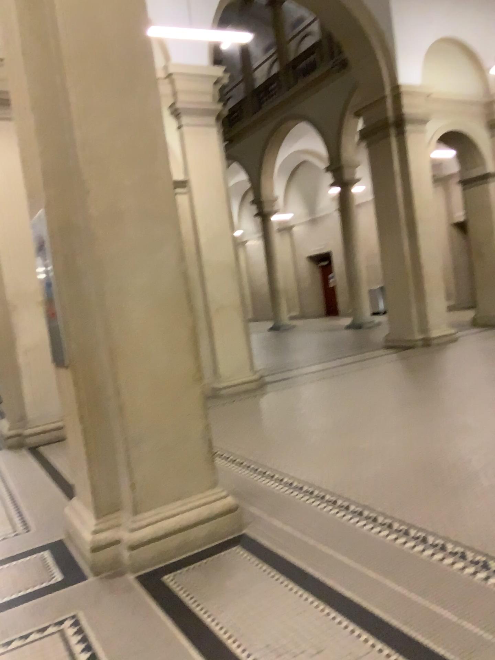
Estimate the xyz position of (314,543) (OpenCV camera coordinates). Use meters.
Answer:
(0.38, 1.22, 2.98)

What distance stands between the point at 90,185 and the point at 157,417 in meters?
1.39

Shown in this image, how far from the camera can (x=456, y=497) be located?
3350 millimetres

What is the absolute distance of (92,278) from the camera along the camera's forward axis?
10.3 ft

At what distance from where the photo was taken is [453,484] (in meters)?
3.55

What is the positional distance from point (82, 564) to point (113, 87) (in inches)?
108

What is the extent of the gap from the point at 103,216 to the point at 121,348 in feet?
2.49

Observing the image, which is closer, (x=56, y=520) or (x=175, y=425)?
(x=175, y=425)

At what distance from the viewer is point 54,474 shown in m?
4.89

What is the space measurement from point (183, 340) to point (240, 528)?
1.19 metres

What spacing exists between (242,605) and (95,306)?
70.0 inches

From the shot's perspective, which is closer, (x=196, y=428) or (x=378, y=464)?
(x=196, y=428)

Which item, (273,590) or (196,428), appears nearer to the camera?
(273,590)

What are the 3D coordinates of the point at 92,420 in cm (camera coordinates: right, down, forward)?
(-92, 58, 325)

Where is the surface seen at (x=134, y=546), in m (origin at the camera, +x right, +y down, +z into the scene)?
(-0.64, 1.28, 3.09)

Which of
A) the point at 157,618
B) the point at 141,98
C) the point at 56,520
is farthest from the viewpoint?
the point at 56,520

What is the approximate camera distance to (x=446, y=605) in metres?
2.29

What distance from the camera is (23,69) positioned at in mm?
3053

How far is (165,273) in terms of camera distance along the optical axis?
3.25 m

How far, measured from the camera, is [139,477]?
3211 mm

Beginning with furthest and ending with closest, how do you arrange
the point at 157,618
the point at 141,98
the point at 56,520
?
the point at 56,520 → the point at 141,98 → the point at 157,618

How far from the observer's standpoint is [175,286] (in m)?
3.29

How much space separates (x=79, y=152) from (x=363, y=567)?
266cm
